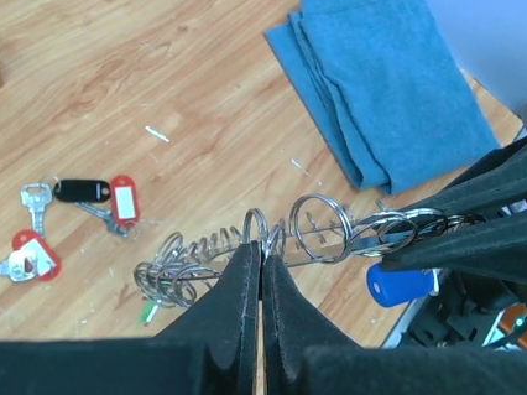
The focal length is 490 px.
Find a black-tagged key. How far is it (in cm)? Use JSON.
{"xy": [69, 191], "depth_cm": 41.7}
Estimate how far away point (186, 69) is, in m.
0.505
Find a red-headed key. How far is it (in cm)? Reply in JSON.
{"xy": [27, 240], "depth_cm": 39.3}
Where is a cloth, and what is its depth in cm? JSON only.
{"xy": [366, 58], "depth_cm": 56.3}
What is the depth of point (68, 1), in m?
0.493
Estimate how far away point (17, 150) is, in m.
0.421
